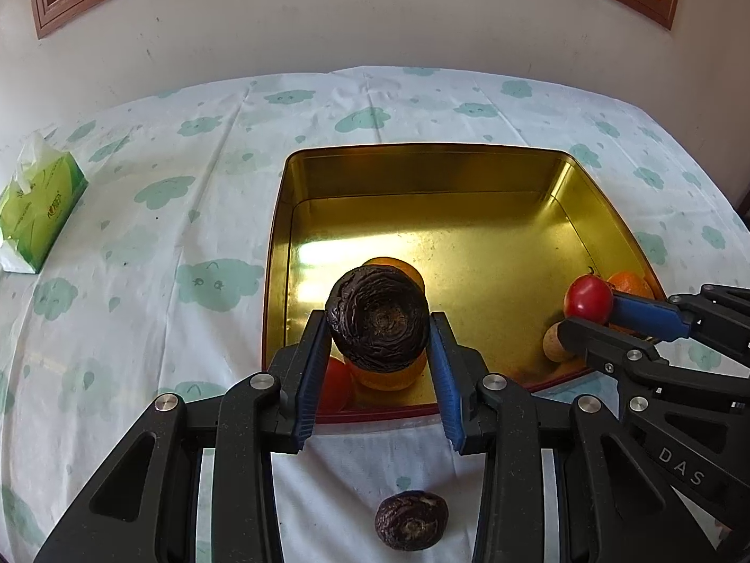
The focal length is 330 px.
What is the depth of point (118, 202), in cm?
25.5
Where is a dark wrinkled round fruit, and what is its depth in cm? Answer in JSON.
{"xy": [376, 310], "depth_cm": 10.9}
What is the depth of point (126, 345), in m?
0.163
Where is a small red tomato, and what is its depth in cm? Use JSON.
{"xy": [588, 298], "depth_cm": 13.8}
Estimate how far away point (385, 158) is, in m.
0.238
